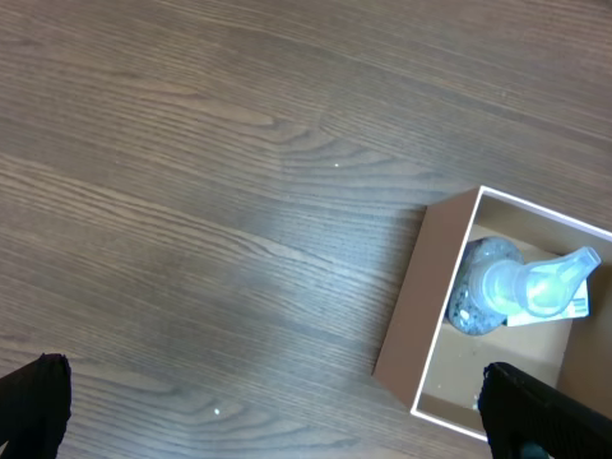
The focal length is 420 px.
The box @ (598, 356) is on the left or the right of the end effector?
right

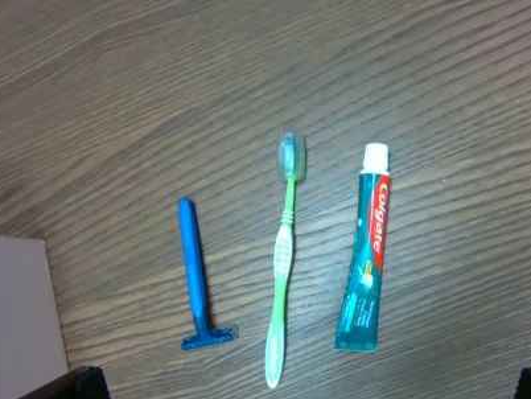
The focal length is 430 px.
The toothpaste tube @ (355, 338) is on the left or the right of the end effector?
right

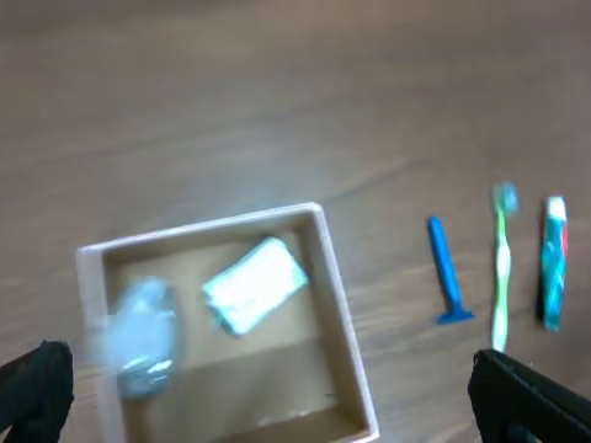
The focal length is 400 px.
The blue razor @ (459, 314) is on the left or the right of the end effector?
right

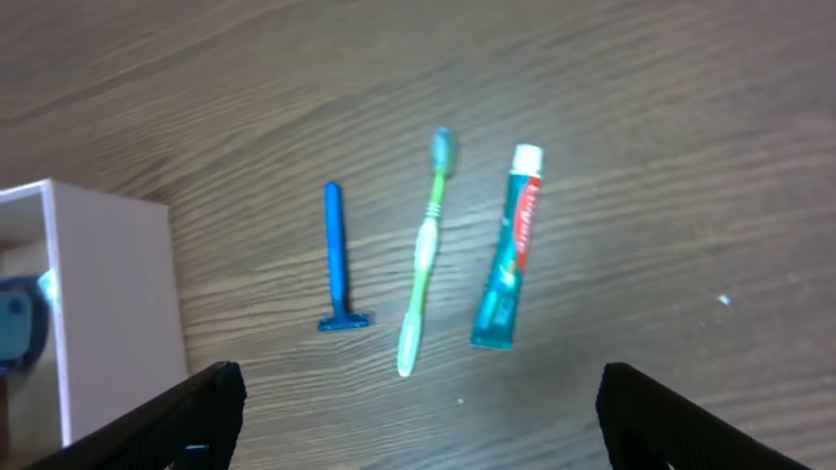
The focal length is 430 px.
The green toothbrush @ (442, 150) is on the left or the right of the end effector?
right

